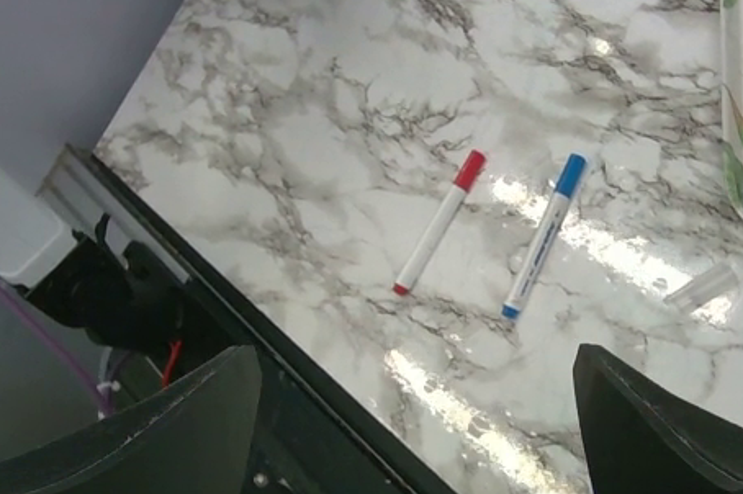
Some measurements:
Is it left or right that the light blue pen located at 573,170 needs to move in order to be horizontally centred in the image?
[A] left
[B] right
[A] left
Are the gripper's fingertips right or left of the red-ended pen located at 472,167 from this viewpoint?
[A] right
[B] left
[B] left
